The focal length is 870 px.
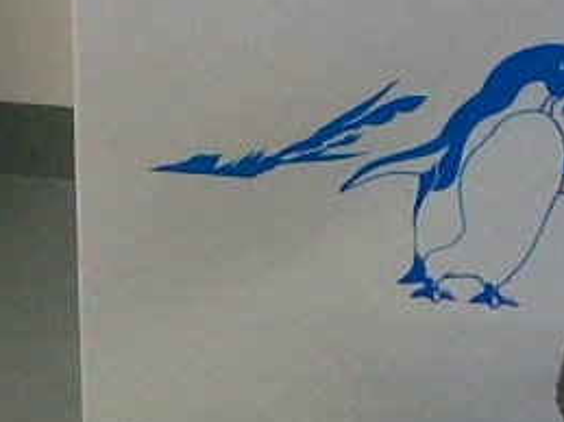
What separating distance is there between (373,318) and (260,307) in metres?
0.052

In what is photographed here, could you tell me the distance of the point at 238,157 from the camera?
37.2cm

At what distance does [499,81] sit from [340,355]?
15.1cm

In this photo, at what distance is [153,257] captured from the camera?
15.83 inches

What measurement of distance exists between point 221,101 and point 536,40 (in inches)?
4.79

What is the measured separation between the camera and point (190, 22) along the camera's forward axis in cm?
34.0

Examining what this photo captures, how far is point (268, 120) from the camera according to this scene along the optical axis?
362mm

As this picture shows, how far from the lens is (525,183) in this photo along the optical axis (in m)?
0.374

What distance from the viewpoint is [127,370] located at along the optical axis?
17.36 inches

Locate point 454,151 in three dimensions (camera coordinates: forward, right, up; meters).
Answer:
(0.367, 0.068, 0.024)

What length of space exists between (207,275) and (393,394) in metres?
0.110

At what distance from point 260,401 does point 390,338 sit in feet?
0.248

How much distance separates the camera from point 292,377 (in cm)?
43.4

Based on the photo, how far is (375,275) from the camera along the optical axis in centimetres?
40.1

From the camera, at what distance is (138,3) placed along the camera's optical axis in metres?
0.336

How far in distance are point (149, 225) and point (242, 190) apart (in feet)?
0.155

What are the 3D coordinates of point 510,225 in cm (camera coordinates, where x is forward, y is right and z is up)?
(38.5, 9.4, -0.6)

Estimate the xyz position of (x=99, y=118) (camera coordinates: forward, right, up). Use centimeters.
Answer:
(36.4, -7.8, 3.9)
